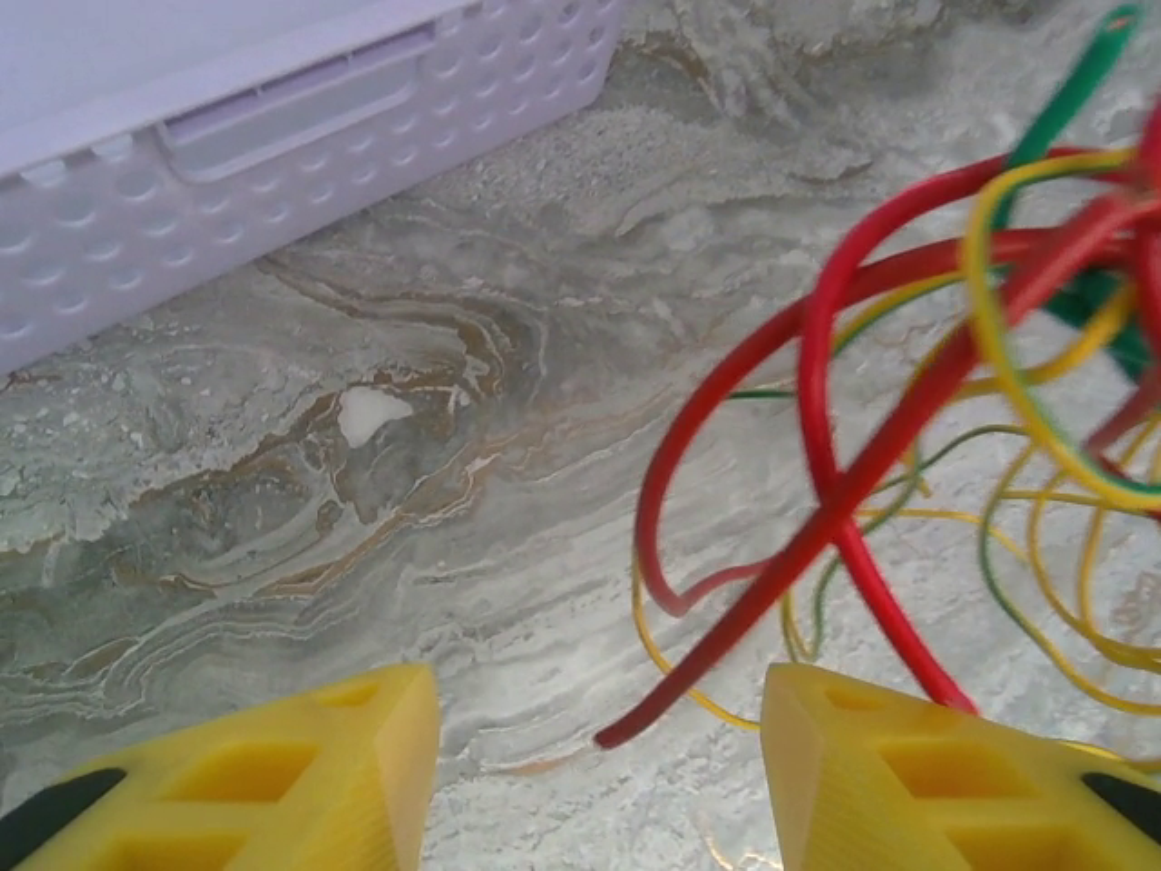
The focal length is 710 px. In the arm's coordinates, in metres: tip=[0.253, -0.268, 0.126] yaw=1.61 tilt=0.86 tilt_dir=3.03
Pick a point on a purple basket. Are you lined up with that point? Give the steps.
Purple basket: pixel (274, 164)
Where the gripper would land if lowered straight down: (529, 723)
Gap right in the picture ~ -0.078 m
Gap up in the picture ~ 0.139 m
Picture right, in the arm's axes = (cos(yaw), sin(yaw)) = (cos(1.61), sin(1.61)) = (-0.039, 0.999)
Picture up, in the arm's axes = (-sin(yaw), cos(yaw)) = (-0.999, -0.039)
Move = gap right * picture right + gap up * picture up = -0.078 * (-0.039, 0.999) + 0.139 * (-0.999, -0.039) = (-0.136, -0.083) m
Target = tip + move = (0.253, -0.268) + (-0.136, -0.083) = (0.117, -0.351) m
Distance to move = sqrt((-0.136)**2 + (-0.083)**2) = 0.159 m
Lined up (within 0.02 m)? 0.159 >= 0.02, so no
